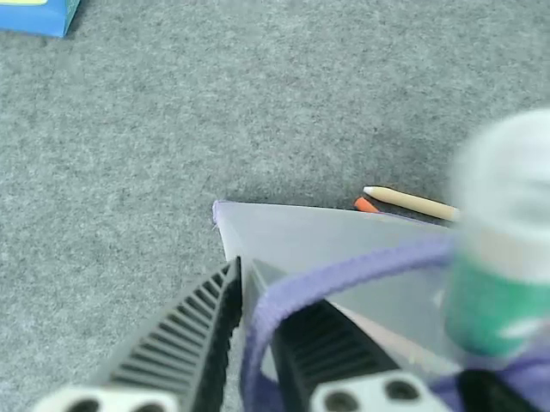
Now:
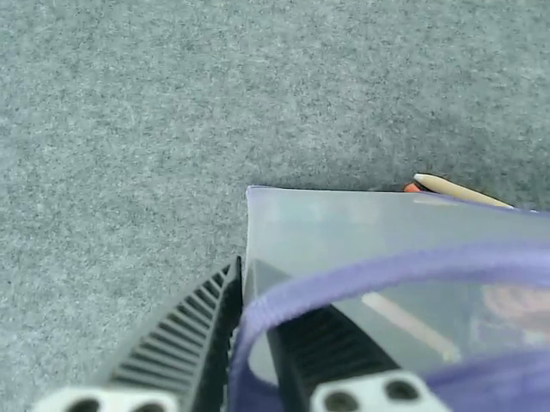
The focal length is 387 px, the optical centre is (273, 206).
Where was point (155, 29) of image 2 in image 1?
[108, 75]
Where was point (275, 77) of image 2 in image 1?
[225, 109]
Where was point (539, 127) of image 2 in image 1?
[474, 132]
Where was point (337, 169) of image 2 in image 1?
[291, 190]
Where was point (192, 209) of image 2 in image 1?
[154, 242]
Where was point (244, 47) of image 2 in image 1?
[194, 84]
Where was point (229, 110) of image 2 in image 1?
[184, 144]
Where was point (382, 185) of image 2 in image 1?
[335, 201]
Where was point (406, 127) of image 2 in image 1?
[351, 144]
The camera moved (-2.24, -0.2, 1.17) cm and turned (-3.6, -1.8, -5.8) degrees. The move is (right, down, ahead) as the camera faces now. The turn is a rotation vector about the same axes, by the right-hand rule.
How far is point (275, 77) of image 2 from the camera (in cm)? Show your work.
In image 1: (225, 109)
Lens distortion: small
Without the rotation = (225, 109) rotated by (3.6, 1.8, 5.8) degrees = (248, 79)
Shift in x = 248 - 275 = -27 px
Pixels from centre = 248 - 273 = -25 px
Depth = (focal length * move right - pixels from centre * move ahead) / shift = (387 * (-2.24) - (-25) * 1.17) / (-27) = (-866.88 - (-29.25)) / (-27) = -837.63 / (-27) = 31.0 cm
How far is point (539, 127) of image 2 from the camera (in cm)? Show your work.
In image 1: (474, 132)
Lens distortion: small
Without the rotation = (474, 132) rotated by (3.6, 1.8, 5.8) degrees = (500, 127)
Shift in x = 500 - 539 = -39 px
Pixels from centre = 500 - 273 = 227 px
Depth = (focal length * move right - pixels from centre * move ahead) / shift = (387 * (-2.24) - 227 * 1.17) / (-39) = (-866.88 - 265.59) / (-39) = -1132.47 / (-39) = 29.0 cm
